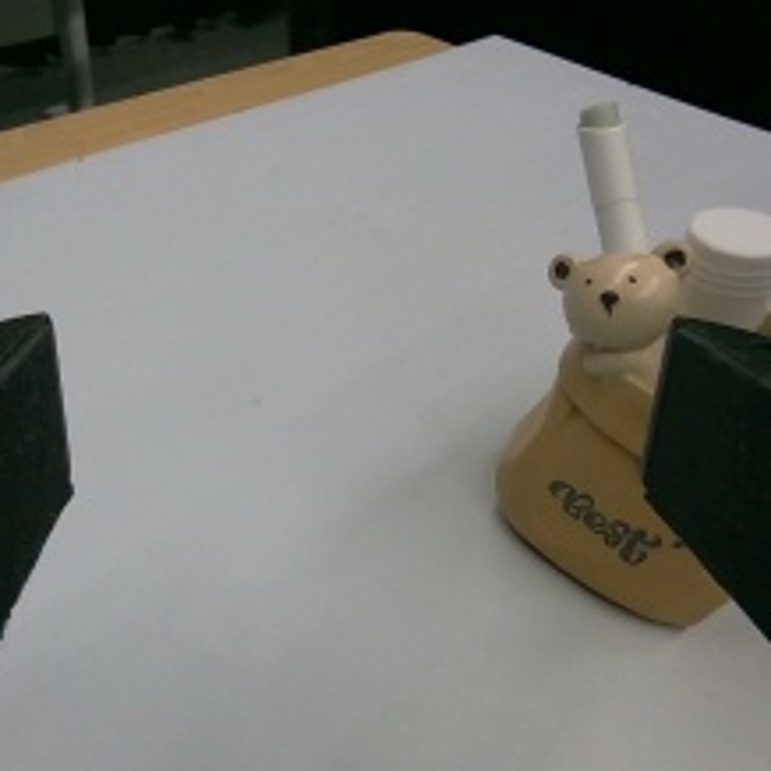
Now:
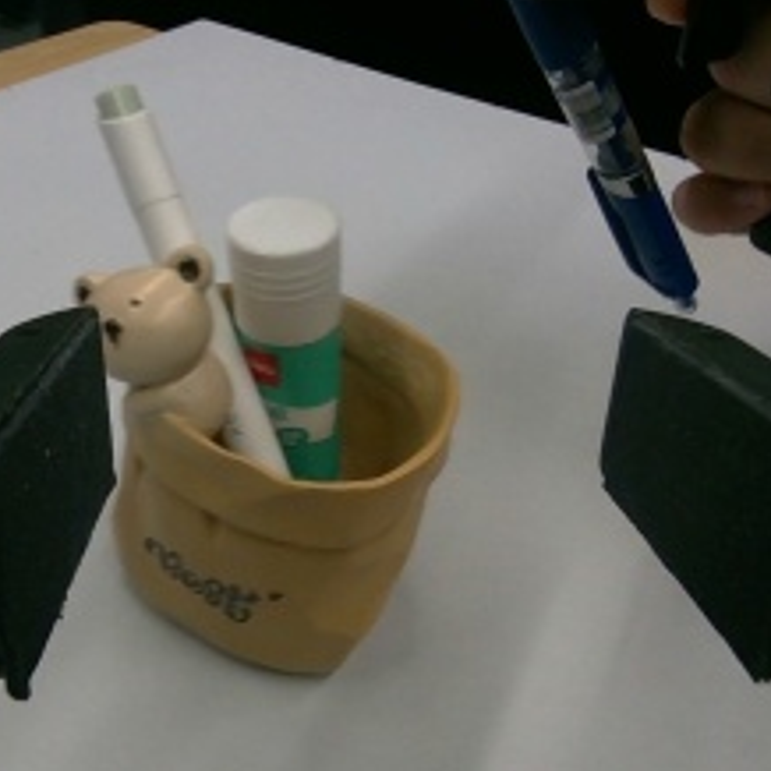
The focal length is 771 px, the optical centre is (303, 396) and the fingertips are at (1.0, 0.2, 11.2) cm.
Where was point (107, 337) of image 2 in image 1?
[601, 307]
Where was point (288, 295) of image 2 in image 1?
[737, 291]
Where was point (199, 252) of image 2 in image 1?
[683, 246]
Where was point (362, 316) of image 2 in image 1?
out of view
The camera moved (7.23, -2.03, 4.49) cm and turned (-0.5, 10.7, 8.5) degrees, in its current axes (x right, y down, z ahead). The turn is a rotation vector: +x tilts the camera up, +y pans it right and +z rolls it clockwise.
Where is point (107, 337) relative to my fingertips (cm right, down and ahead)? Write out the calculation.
Same point in image 1: (601, 307)
Lens distortion: small
Without the rotation = (601, 307) rotated by (0.5, -10.7, -8.5) degrees = (430, 274)
Parallax in x = 430 - 107 = 323 px
Pixels from centre = 430 - 303 = 127 px
Depth = (focal length * move right - pixels from centre * move ahead) / parallax = (771 * 7.23 - 127 * 4.49) / 323 = (5574.33 - 570.23) / 323 = 5004.1 / 323 = 15.5 cm
Right of the camera = (x - centre x) * depth / focal length = (107 - 303) * 15.5 / 771 = -3.9 cm
Down from the camera = (y - centre y) * depth / focal length = (337 - 396) * 15.5 / 771 = -1.2 cm
Offset = (right, down, depth) - fingertips = (-3.9, -1.2, 15.5) - (1.0, 0.2, 11.2) = (-4.9, -1.4, 4.3) cm
Between the fingers? no
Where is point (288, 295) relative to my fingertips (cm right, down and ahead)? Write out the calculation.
Same point in image 1: (737, 291)
Lens distortion: small
Without the rotation = (737, 291) rotated by (0.5, -10.7, -8.5) degrees = (546, 245)
Parallax in x = 546 - 288 = 258 px
Pixels from centre = 546 - 303 = 243 px
Depth = (focal length * move right - pixels from centre * move ahead) / parallax = (771 * 7.23 - 243 * 4.49) / 258 = (5574.33 - 1091.07) / 258 = 4483.26 / 258 = 17.4 cm
Right of the camera = (x - centre x) * depth / focal length = (288 - 303) * 17.4 / 771 = -0.3 cm
Down from the camera = (y - centre y) * depth / focal length = (295 - 396) * 17.4 / 771 = -2.3 cm
Offset = (right, down, depth) - fingertips = (-0.3, -2.3, 17.4) - (1.0, 0.2, 11.2) = (-1.3, -2.5, 6.2) cm
Between the fingers? no
